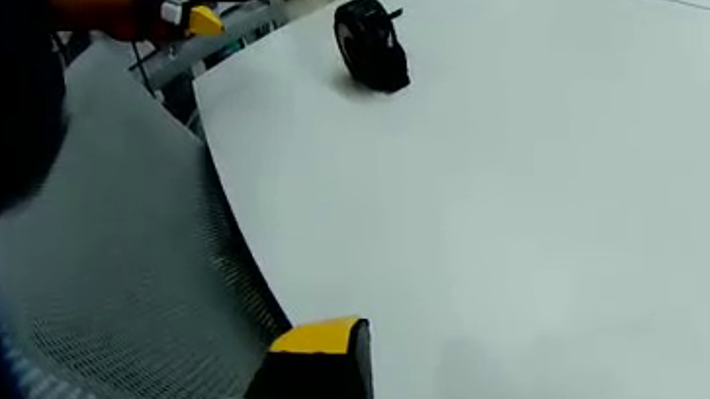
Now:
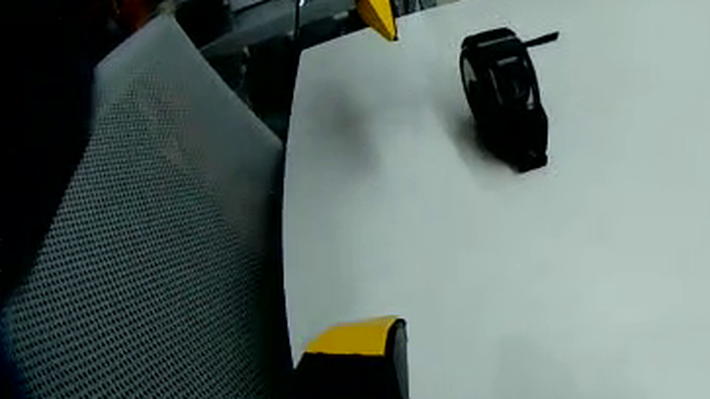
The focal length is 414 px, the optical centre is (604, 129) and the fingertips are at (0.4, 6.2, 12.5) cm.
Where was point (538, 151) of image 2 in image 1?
[403, 74]
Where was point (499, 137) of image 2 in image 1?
[370, 72]
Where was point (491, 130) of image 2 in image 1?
[364, 68]
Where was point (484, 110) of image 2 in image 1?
[358, 55]
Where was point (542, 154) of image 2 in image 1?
[406, 75]
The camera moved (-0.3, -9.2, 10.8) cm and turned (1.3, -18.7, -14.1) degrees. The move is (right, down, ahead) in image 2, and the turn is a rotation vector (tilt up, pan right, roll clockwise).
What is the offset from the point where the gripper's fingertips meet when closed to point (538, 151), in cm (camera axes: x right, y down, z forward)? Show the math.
Match in image 1: (403, 74)
Lens distortion: too large to triangulate
Depth ~ 30.6 cm
Right of the camera = (x - centre x) * depth / focal length = (538 - 604) * 30.6 / 414 = -4.9 cm
Down from the camera = (y - centre y) * depth / focal length = (151 - 129) * 30.6 / 414 = 1.6 cm
Offset = (right, down, depth) - fingertips = (-4.9, 1.6, 30.6) - (0.4, 6.2, 12.5) = (-5.3, -4.6, 18.1) cm
Between the fingers? no
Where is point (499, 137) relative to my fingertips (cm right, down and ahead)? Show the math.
Match in image 1: (370, 72)
Lens distortion: too large to triangulate
Depth ~ 30.3 cm
Right of the camera = (x - centre x) * depth / focal length = (499 - 604) * 30.3 / 414 = -7.7 cm
Down from the camera = (y - centre y) * depth / focal length = (137 - 129) * 30.3 / 414 = 0.6 cm
Offset = (right, down, depth) - fingertips = (-7.7, 0.6, 30.3) - (0.4, 6.2, 12.5) = (-8.1, -5.6, 17.8) cm
Between the fingers? no
